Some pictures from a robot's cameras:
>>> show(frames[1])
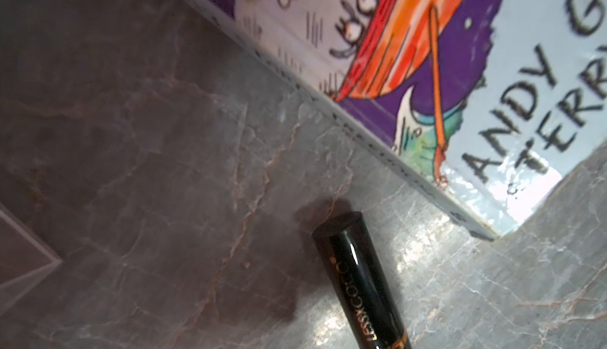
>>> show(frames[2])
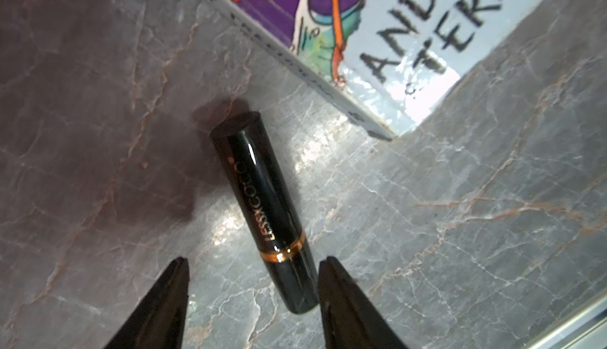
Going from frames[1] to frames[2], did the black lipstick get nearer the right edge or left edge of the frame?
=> left edge
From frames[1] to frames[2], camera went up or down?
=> down
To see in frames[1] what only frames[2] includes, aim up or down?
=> down
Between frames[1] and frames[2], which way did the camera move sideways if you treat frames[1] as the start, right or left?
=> right
